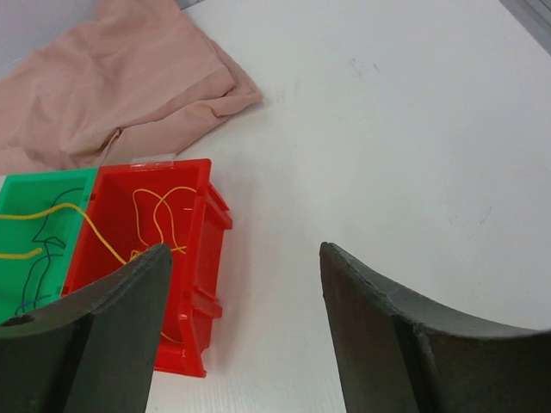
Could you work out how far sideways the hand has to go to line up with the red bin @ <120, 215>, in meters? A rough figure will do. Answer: Left 0.13m.
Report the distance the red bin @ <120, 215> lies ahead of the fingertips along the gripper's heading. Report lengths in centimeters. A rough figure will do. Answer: Approximately 15cm.
